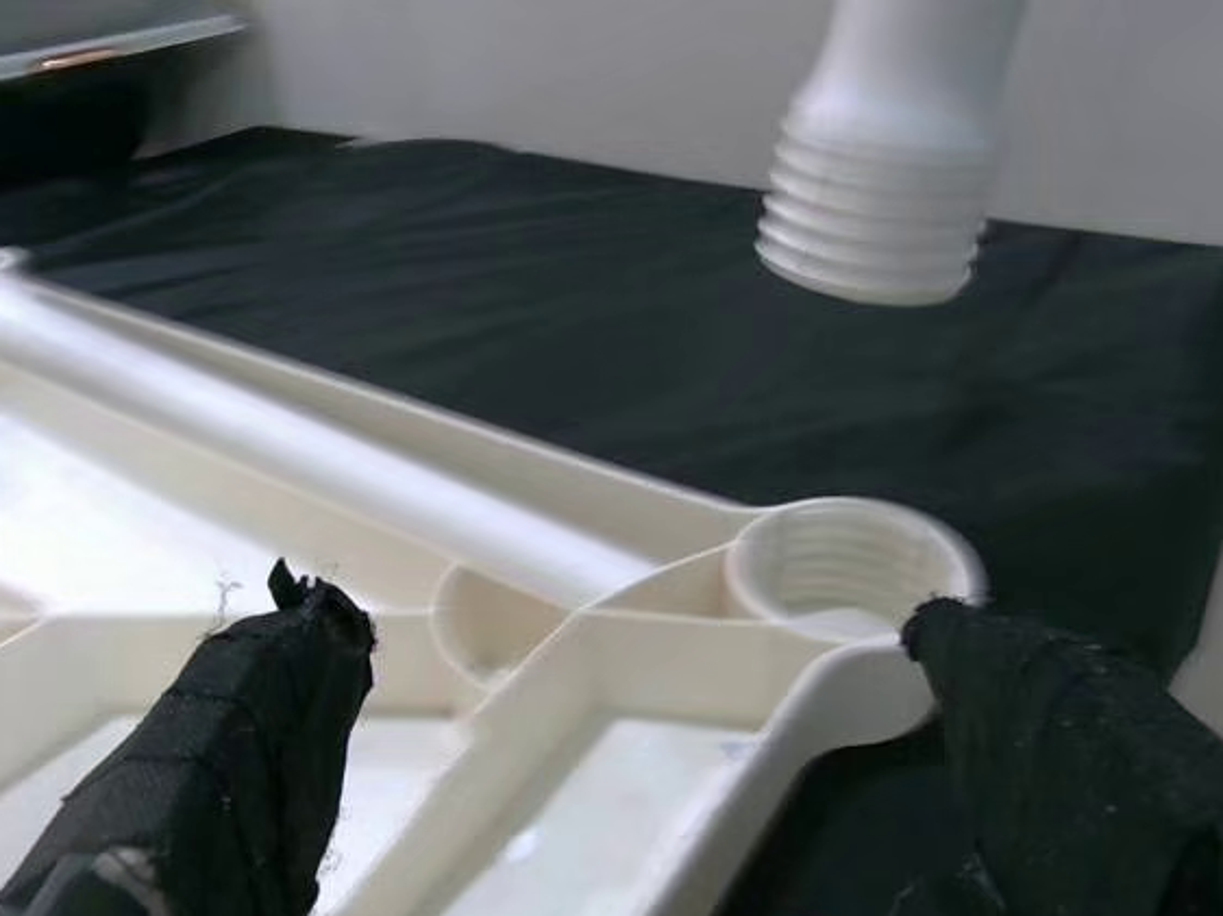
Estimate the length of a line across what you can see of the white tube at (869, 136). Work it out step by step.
Real span: about 5.6 cm
Opposite edges: (785, 120), (993, 160)
Span in pixels = sqrt((993 - 785)^2 + (160 - 120)^2) = 212 px
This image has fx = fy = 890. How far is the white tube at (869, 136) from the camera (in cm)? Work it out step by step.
Depth = focal length * real span / span in pixels = 890 * 5.6 / 212 = 23.5 cm
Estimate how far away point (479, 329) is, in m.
0.432
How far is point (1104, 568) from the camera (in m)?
0.252
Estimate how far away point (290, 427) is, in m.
0.293
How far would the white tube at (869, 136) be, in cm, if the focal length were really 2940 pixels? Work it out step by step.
Depth = focal length * real span / span in pixels = 2940 * 5.6 / 212 = 77.7 cm
